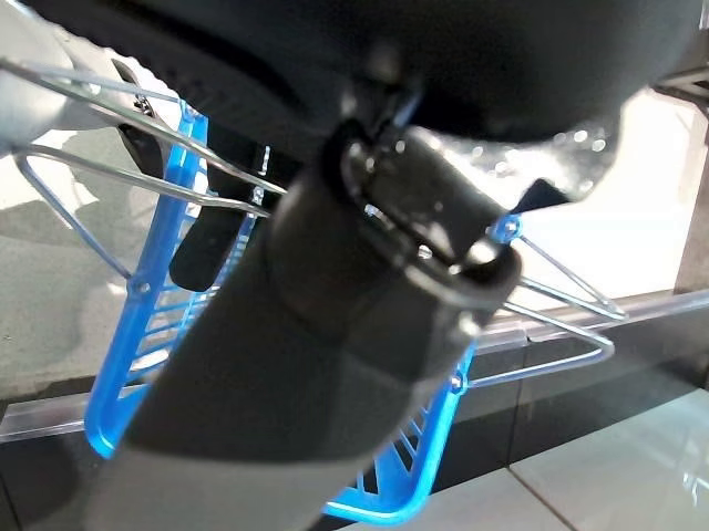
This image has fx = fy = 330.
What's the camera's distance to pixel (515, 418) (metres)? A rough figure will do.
0.72 metres
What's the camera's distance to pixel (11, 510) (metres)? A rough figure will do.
0.39 metres
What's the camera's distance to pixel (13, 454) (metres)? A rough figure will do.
0.38 metres
